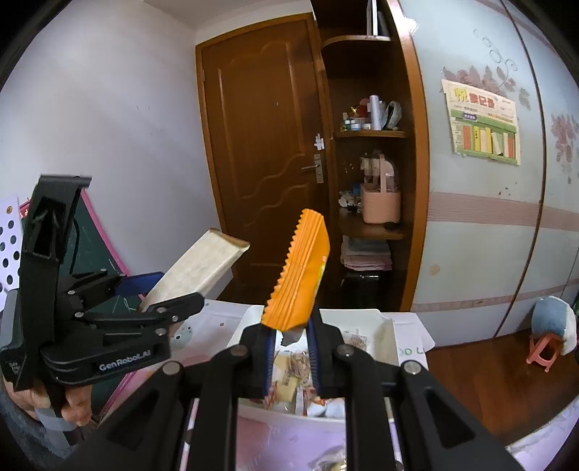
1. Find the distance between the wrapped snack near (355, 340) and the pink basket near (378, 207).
684 mm
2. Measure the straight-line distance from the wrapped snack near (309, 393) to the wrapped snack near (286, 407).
53 mm
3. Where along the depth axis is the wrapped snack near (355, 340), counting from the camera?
408 mm
